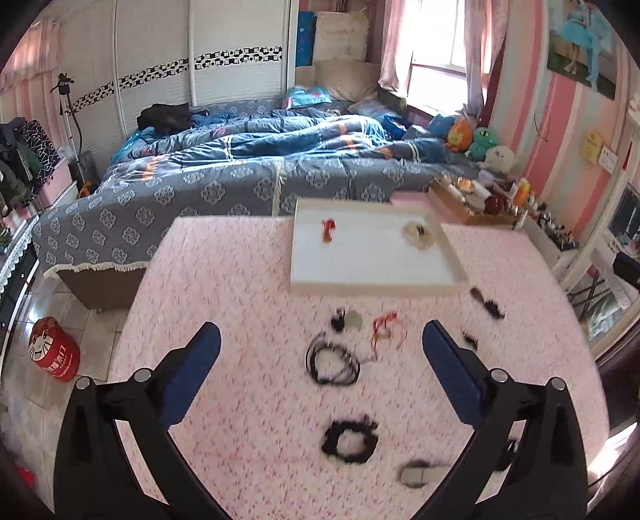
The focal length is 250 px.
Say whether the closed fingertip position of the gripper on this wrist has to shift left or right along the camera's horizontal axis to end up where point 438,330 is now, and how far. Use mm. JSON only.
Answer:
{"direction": "right", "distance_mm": 53}

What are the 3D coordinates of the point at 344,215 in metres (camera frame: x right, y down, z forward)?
(0.055, -0.092, 0.557)

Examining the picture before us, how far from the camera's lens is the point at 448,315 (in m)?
0.385

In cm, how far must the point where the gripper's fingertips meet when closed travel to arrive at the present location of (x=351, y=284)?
25.5

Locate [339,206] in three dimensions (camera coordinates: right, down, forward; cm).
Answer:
(4.3, -11.1, 55.3)

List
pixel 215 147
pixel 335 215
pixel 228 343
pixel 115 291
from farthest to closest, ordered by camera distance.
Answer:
pixel 215 147 > pixel 115 291 > pixel 335 215 > pixel 228 343

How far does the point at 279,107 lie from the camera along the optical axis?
6.579ft

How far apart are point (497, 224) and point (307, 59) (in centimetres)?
249.2

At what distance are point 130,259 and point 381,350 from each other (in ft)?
3.196

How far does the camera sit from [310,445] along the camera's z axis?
235 mm

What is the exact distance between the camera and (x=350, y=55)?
1.933 m

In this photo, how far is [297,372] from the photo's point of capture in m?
0.306

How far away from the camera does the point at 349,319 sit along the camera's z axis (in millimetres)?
370

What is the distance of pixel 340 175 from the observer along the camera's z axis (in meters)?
0.794

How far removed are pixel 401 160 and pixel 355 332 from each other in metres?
0.795

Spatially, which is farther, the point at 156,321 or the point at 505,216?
the point at 505,216

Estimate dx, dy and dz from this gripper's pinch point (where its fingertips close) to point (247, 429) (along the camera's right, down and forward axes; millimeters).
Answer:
(-89, 181, 111)

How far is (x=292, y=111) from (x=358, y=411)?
2.214 metres

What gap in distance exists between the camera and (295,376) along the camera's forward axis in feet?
0.991

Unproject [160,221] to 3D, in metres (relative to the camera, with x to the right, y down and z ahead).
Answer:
(-0.554, -0.120, 0.726)

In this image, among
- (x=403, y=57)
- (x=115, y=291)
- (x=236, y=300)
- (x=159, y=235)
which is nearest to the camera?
(x=236, y=300)

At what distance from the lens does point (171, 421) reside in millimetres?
58

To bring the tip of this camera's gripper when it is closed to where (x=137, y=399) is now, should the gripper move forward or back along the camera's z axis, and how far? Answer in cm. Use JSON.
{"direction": "back", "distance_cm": 7.8}

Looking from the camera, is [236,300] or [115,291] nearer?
[236,300]

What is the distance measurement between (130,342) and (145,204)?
566mm

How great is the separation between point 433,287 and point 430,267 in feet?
0.260

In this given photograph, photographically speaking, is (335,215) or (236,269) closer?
(236,269)
